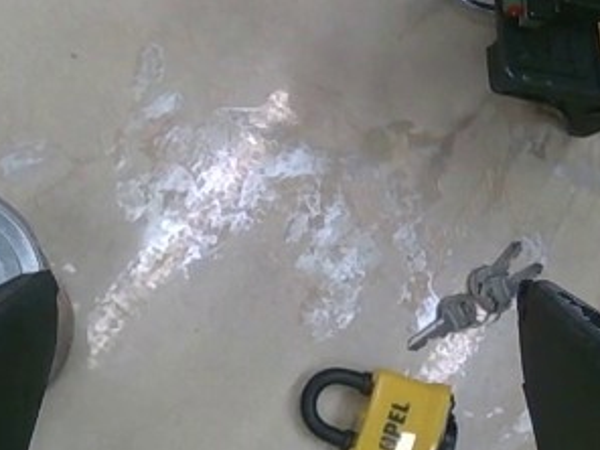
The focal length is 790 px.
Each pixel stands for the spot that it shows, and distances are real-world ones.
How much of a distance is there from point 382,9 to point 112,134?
161 millimetres

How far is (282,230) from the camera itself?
389mm

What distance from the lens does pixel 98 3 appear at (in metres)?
0.40

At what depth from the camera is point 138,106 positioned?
39.1 centimetres

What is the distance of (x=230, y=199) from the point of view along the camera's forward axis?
388 mm

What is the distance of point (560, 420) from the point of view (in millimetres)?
123

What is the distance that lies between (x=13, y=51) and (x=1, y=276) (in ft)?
0.55

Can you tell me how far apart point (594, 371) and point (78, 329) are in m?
0.29

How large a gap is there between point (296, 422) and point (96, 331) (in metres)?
0.10

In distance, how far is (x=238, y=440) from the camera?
0.36 m

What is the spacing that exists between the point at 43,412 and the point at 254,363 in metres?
0.09

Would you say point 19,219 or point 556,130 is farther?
point 556,130

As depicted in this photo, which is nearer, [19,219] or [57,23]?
[19,219]

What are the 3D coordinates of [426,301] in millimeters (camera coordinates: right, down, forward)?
(63, 37, 394)

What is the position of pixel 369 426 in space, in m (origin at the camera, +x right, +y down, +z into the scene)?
(0.031, 0.087, 0.350)

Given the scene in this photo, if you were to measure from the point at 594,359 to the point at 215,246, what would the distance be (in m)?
0.28

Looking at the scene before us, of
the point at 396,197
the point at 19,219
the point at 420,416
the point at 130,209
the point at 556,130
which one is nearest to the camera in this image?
the point at 19,219

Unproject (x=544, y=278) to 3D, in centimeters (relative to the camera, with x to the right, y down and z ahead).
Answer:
(12.7, 2.8, 40.9)

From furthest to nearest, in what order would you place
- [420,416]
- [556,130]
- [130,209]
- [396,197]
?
[556,130]
[396,197]
[130,209]
[420,416]

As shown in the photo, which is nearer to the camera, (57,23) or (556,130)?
(57,23)

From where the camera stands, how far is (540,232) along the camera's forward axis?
415mm

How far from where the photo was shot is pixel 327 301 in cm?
38.5

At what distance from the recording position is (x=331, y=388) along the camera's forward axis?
1.234ft
